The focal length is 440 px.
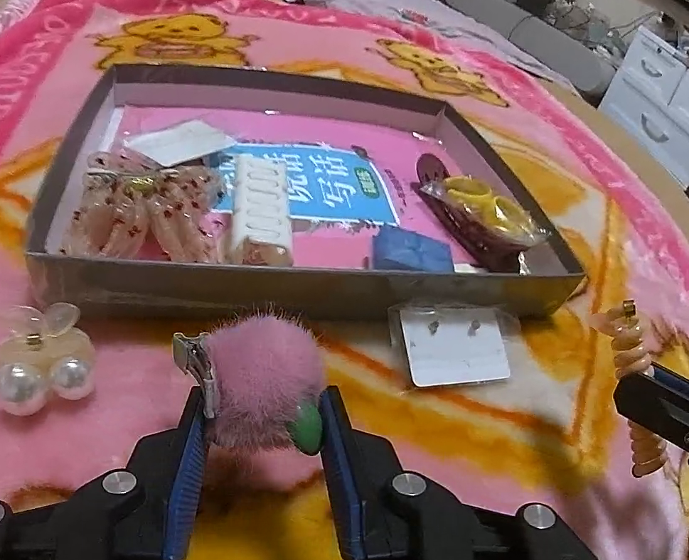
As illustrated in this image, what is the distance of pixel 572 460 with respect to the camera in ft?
0.63

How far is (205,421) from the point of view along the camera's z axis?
97 mm

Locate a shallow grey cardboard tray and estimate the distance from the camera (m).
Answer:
(304, 287), 0.185 m

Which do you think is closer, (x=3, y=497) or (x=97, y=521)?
(x=97, y=521)

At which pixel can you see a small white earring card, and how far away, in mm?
[458,348], 214 mm

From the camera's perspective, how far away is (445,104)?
389 mm

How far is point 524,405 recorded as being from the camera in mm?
210

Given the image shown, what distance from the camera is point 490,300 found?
0.755ft

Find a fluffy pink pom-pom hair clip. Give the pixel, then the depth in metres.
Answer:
(262, 377), 0.099 metres

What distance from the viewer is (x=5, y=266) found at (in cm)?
17.4

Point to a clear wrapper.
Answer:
(483, 206)

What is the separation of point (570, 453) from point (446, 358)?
0.09 meters

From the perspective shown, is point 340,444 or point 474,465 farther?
point 474,465

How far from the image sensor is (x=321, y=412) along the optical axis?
4.33 inches

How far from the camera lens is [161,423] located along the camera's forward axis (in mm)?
149

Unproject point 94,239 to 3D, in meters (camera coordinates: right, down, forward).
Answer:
(-0.112, -0.020, 0.175)

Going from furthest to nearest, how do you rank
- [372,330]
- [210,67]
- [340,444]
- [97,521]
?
[210,67] → [372,330] → [340,444] → [97,521]

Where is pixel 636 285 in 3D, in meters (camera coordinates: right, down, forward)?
(0.282, 0.002, 0.352)

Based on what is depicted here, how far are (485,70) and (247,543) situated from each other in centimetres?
79.8

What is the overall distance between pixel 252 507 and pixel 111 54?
44.8 cm

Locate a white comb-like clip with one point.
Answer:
(262, 231)
